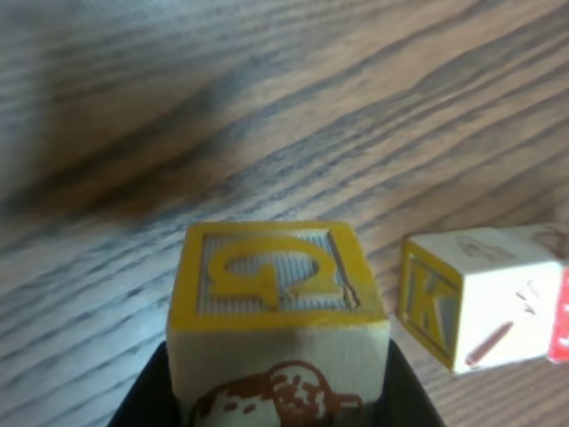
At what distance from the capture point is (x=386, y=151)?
139mm

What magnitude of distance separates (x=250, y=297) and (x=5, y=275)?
0.076 m

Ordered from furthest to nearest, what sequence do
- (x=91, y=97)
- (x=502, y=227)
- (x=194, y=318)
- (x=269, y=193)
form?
(x=502, y=227) → (x=269, y=193) → (x=91, y=97) → (x=194, y=318)

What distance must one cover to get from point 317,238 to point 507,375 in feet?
0.432

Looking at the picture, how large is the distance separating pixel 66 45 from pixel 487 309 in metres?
0.122

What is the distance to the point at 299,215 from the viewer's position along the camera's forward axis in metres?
0.137

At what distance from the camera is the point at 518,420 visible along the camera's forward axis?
19.3 centimetres

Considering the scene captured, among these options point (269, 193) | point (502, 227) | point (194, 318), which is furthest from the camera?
point (502, 227)

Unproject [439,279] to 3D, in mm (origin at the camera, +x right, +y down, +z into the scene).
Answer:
(42, 18, 134)

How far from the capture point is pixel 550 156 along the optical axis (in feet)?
0.518

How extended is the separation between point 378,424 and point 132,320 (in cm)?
8.0

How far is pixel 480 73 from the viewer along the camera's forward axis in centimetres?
14.1

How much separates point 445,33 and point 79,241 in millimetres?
112

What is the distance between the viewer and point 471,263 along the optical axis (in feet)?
0.428

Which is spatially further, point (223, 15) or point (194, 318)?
point (223, 15)

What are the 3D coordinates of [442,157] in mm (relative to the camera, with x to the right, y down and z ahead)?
(47, -17, 146)

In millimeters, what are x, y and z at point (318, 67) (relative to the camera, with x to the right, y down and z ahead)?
(9, -38, 125)

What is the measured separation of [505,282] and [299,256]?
71 mm

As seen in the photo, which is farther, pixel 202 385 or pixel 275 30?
pixel 275 30

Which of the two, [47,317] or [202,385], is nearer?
[202,385]

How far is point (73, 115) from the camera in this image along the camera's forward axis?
0.111m

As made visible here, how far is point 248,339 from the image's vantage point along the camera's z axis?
6.9 cm

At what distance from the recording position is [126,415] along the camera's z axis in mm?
64
